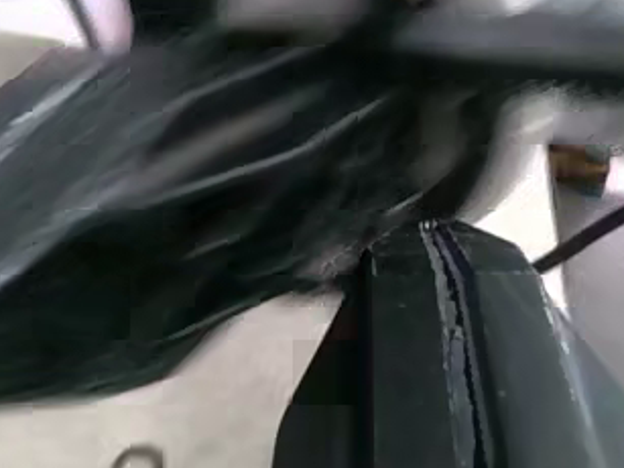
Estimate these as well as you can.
Input: Could you estimate how far the point at (501, 106) is from the camera?
A: 0.56 metres B: 0.26 metres C: 0.12 metres
Output: C
Input: Identify whichever of the point at (255, 414) and the point at (450, 92) lies farther from the camera.
A: the point at (450, 92) B: the point at (255, 414)
Output: B
Input: How far away from the viewer does the point at (521, 355) sit?
A: 0.04 metres B: 0.07 metres
Output: B
Input: Checking: how far is the point at (596, 369) from the point at (307, 9)?
A: 0.12 metres B: 0.50 metres C: 0.25 metres D: 0.06 metres
Output: D
